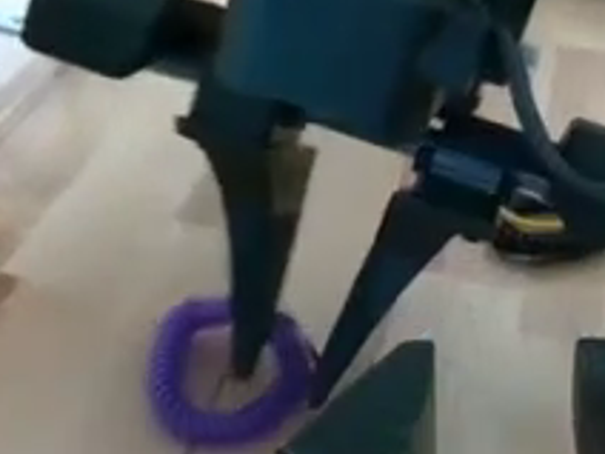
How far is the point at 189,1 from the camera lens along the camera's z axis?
25.3 centimetres

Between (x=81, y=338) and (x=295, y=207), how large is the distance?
9.0 cm

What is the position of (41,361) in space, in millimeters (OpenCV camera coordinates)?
(-78, 41, 295)

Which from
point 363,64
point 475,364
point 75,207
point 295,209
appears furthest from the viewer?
point 75,207

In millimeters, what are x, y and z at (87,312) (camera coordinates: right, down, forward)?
(-68, 28, 311)

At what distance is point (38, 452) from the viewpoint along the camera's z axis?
0.269 m

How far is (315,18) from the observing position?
0.727ft

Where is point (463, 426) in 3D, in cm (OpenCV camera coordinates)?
(5.0, 6.1, 27.8)

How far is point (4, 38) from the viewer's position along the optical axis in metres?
0.446

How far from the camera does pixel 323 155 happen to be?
38.5 cm

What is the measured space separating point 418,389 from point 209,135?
0.164 metres

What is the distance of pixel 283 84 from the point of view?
231 millimetres

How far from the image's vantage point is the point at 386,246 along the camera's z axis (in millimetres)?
245

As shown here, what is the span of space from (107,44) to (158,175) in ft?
0.424

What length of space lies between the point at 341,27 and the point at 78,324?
0.141m

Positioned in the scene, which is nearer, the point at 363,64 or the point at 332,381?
the point at 363,64

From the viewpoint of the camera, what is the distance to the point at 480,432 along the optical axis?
0.906 feet

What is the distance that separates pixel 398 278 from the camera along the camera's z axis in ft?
0.812

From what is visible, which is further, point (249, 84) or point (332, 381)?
point (332, 381)

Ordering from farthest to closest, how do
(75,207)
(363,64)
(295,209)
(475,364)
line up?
(75,207)
(475,364)
(295,209)
(363,64)

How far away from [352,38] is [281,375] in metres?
0.110

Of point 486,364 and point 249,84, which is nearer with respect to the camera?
point 249,84

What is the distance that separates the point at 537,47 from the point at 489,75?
0.830 ft
